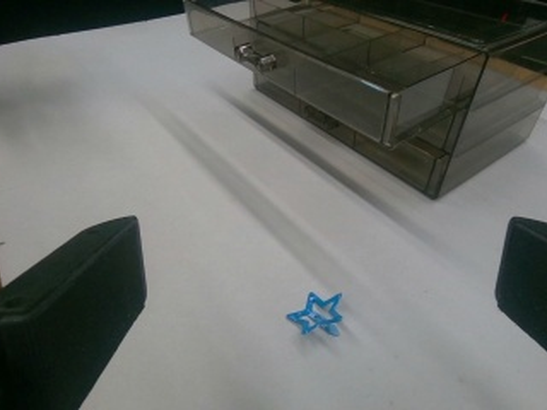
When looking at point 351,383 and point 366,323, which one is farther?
point 366,323

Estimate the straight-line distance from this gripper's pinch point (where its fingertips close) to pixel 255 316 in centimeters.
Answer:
10.2

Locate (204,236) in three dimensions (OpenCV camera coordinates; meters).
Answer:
(-0.044, 0.020, 0.240)

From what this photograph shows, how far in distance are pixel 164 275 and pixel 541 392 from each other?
197 millimetres

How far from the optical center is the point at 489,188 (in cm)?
27.0

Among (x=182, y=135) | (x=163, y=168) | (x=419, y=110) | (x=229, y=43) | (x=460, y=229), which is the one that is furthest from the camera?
(x=182, y=135)

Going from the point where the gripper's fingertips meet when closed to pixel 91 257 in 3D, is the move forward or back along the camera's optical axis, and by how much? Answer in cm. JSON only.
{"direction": "back", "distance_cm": 4.2}

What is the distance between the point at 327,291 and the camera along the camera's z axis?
0.208 m

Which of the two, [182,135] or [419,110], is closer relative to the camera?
[419,110]

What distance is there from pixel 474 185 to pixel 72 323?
27.9cm

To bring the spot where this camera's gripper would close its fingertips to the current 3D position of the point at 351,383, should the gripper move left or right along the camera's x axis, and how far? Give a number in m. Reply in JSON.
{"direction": "right", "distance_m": 0.025}

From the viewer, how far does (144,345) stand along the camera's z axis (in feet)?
0.610

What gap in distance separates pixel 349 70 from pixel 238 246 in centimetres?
12.1

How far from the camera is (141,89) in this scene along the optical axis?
40.2 centimetres

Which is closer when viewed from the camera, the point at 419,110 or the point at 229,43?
the point at 419,110

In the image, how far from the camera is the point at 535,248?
0.076 meters

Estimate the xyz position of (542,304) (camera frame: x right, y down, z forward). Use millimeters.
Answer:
(56, 21, 76)

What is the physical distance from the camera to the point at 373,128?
0.191 metres

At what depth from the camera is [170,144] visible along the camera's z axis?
0.321 metres

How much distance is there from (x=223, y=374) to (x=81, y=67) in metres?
0.425

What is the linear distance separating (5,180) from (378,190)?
0.927ft

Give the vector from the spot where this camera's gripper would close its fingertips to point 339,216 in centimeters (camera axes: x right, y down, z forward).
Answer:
(3.4, 0.1, 13.9)

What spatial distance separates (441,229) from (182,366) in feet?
0.578

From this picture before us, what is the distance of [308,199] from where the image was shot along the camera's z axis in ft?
0.869

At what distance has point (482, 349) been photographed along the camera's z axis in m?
0.180

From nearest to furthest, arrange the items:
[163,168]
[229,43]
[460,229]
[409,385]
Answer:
[409,385]
[460,229]
[229,43]
[163,168]

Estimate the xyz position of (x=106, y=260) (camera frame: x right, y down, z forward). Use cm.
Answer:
(-3.3, 1.1, 7.3)
